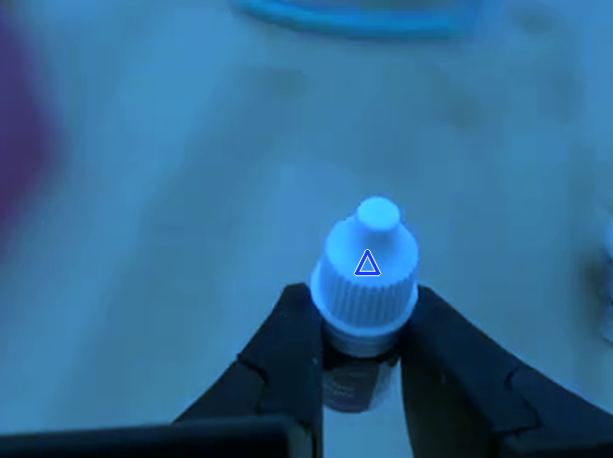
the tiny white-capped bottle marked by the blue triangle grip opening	15 millimeters
